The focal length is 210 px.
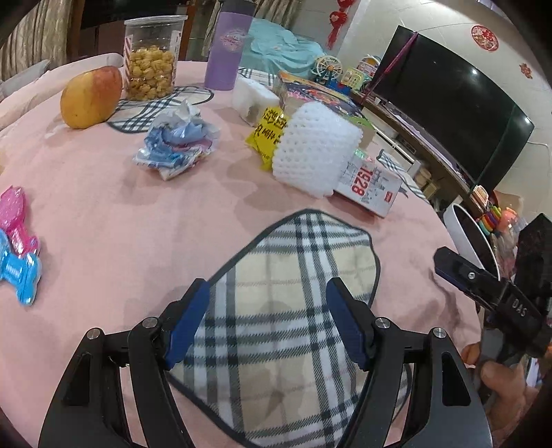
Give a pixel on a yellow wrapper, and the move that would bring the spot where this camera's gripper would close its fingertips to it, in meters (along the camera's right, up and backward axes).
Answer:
[267,132], offset (0.002, 0.124, -0.059)

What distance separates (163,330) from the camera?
0.069 m

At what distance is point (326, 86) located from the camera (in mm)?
1524

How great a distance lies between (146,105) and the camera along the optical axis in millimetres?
239

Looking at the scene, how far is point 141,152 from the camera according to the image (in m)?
0.149

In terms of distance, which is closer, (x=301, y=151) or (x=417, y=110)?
(x=301, y=151)

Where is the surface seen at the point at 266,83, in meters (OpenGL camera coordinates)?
(0.003, 0.355, -0.443)

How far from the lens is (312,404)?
93 millimetres

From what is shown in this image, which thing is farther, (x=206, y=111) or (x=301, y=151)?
(x=206, y=111)

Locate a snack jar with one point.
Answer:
[150, 57]

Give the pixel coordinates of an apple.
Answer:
(91, 96)

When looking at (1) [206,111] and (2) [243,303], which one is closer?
(2) [243,303]

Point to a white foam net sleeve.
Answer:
(315, 150)

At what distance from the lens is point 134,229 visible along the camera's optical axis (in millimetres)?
131

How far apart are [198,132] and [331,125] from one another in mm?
111

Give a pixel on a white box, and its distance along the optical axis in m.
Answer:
(253, 98), 0.234 m

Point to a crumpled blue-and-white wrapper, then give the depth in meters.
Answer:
(176, 146), 0.156 meters

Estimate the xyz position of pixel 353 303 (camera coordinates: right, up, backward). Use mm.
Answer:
(40, -35, -87)

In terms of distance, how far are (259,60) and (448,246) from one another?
1779mm

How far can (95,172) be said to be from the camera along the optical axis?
14.6 centimetres

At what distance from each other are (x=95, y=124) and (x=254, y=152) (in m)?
0.217

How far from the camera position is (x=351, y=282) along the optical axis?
155mm

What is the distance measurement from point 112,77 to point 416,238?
43.8cm
